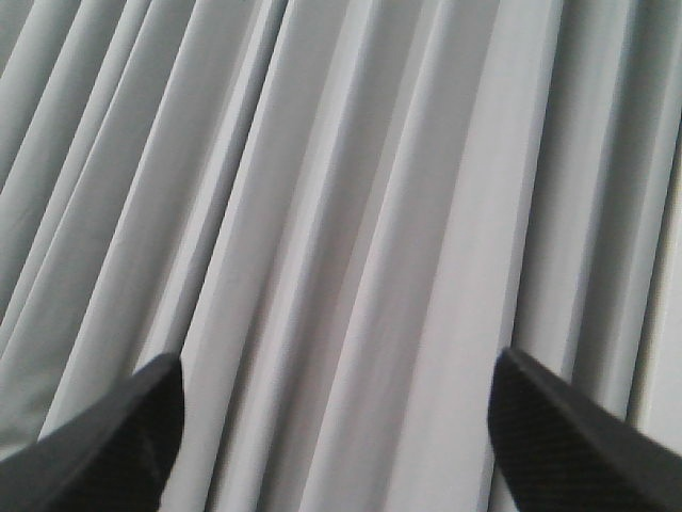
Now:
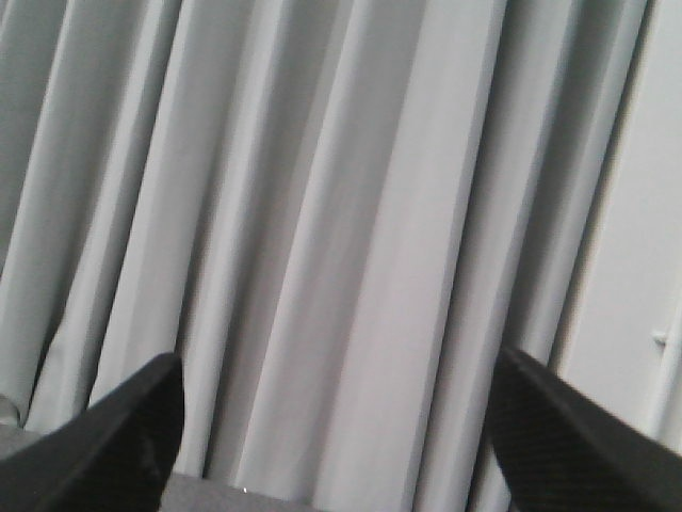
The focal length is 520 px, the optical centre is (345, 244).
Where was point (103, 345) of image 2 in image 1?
hidden
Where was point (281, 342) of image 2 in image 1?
[321, 483]
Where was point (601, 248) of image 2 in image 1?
[656, 396]
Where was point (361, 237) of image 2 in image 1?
[405, 373]
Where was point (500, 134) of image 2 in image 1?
[542, 277]
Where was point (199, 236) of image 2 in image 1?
[247, 365]
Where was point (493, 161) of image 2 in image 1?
[537, 302]
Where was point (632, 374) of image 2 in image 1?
out of view
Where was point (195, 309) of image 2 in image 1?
[236, 441]
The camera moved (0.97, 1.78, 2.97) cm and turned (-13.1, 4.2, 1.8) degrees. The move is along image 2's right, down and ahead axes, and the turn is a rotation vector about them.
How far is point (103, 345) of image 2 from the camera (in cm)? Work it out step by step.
In image 1: hidden, so can't triangulate
Depth by eye ≈ 74.6 cm
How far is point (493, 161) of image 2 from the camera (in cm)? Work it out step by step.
In image 1: (537, 302)
Lens distortion: small
Without the rotation = (537, 302) rotated by (13.1, -4.2, -1.8) degrees = (495, 177)
Parallax in y = 177 - 161 = 16 px
Pixels from centre = 177 - 244 = -67 px
Depth = (focal length * move down - pixels from centre * move ahead) / parallax = (520 * 1.78 - (-67) * 2.97) / 16 = (925.6 - (-198.99)) / 16 = 1124.59 / 16 = 70.3 cm
